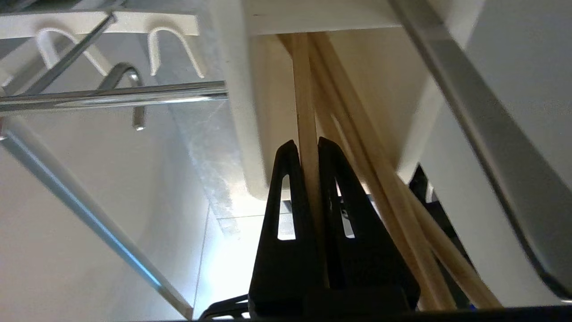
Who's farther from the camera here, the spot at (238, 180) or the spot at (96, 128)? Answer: the spot at (238, 180)
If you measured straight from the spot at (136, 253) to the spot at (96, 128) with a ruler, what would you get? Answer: 22.0 cm
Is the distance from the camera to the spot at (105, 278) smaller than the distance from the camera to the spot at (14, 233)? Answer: no
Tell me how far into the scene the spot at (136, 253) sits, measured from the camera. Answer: 50.0 cm
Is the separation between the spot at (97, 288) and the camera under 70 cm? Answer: yes
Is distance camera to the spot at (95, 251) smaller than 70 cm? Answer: yes
